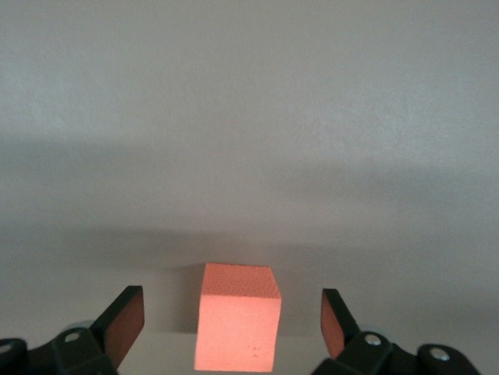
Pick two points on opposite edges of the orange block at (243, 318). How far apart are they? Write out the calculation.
True size ≈ 6.0 cm
Edges: (198, 315), (279, 322)
Size in pixels = √((279 - 198)² + (322 - 315)²) = 81 px
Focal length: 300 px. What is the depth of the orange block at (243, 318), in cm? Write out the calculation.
Distance from the camera = focal length × true size / size in pixels = 300 × 6.0 / 81 = 22.2 cm
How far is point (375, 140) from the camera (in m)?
0.27
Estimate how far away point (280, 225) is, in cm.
27.2
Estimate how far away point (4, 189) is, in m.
0.25
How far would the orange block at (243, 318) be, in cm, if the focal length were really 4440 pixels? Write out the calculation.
Distance from the camera = focal length × true size / size in pixels = 4440 × 6.0 / 81 = 328.9 cm
